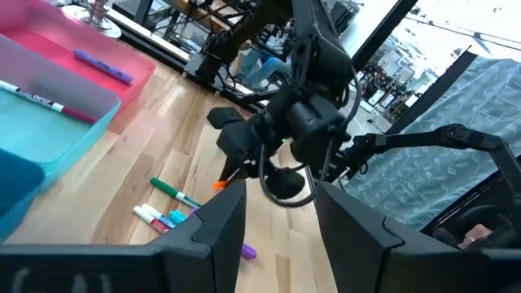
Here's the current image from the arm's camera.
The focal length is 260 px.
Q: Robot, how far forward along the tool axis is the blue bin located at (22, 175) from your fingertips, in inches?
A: roughly 5.5 in
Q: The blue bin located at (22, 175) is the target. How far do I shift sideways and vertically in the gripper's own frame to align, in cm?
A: 25.2 cm to the left, 6.0 cm down
